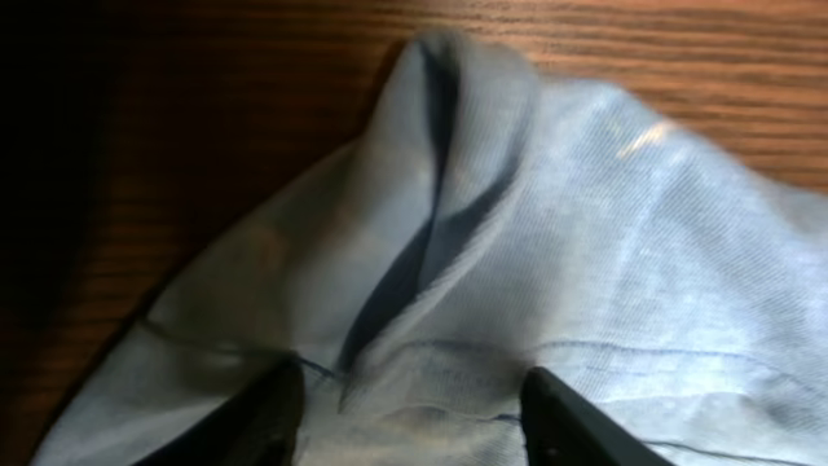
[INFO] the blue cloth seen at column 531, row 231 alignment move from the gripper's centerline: 2.6cm to the right and 3.3cm up.
